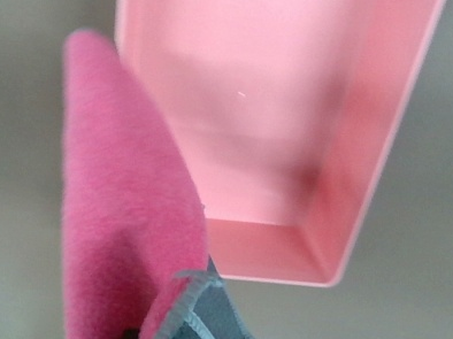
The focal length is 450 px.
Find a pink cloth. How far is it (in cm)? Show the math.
Position in the image: (132, 209)
Edges: (63, 203), (200, 203)
Apparent size = 200 − 63 = 137 px
True size ≈ 5.2 cm
Distance = focal length × true size ÷ apparent size = 450 × 5.2 ÷ 137 = 17.1 cm
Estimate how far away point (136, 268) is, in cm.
15.3
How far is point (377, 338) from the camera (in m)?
0.633
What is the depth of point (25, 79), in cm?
45.2
